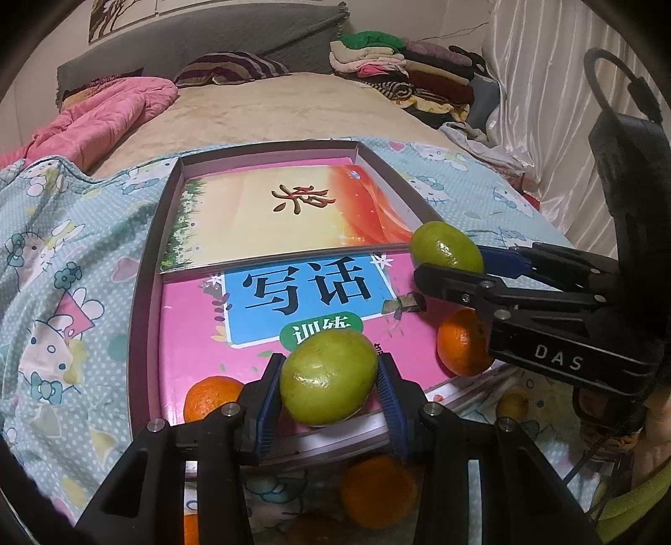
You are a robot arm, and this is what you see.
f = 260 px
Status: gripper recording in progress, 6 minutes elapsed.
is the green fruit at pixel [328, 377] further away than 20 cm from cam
no

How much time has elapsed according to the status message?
6 minutes

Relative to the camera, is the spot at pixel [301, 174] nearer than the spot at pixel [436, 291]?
no

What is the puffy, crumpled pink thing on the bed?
a quilt or blanket

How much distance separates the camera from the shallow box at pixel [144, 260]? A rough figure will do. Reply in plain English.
The shallow box at pixel [144, 260] is at a depth of 14 cm.

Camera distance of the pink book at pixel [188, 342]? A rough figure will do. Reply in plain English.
In this image, the depth of the pink book at pixel [188, 342] is roughly 14 cm.

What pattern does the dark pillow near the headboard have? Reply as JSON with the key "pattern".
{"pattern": "striped"}

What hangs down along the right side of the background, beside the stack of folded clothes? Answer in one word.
curtain

